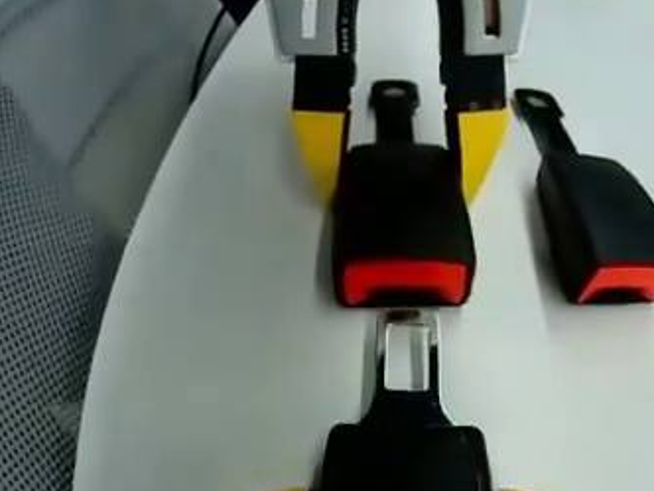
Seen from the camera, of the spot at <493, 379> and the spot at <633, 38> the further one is the spot at <633, 38>.
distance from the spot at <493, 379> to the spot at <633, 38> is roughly 41.8 cm
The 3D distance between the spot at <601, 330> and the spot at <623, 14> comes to 46.2 cm.
